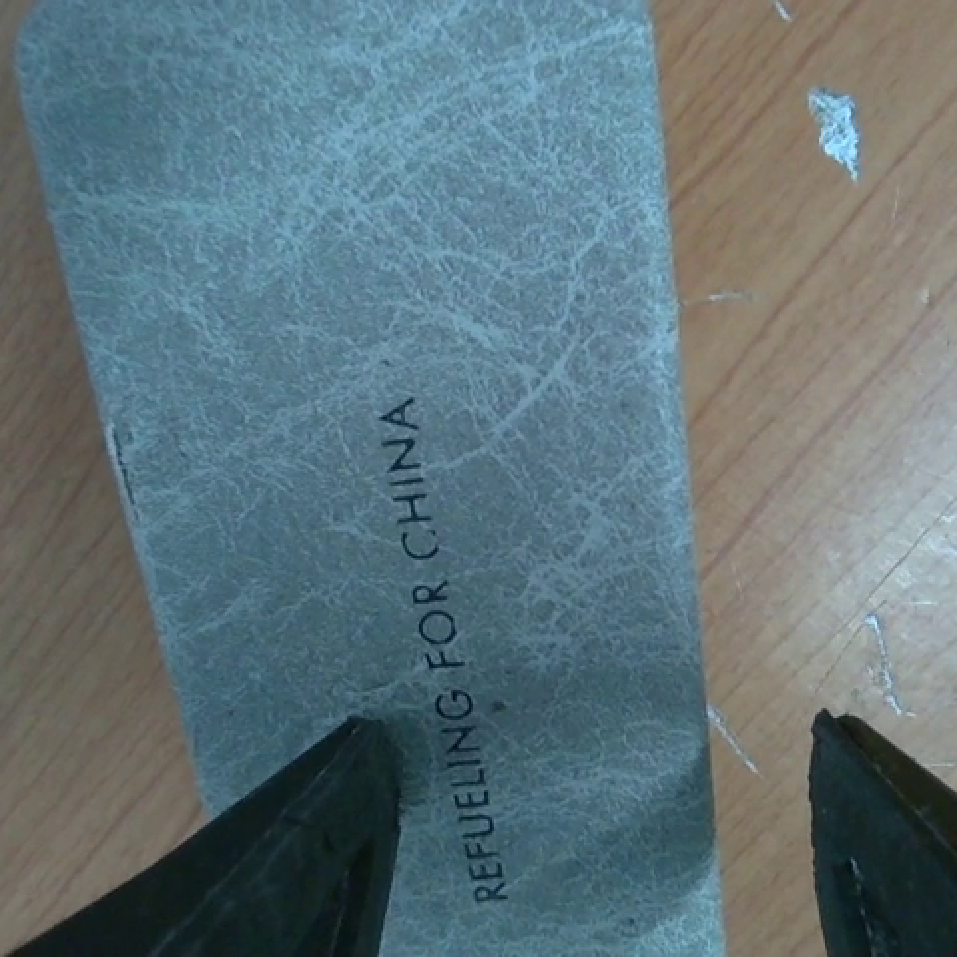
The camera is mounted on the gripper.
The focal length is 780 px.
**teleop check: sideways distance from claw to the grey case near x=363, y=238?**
2.5 centimetres left

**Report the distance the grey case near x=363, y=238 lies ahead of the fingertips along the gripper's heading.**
1.2 centimetres

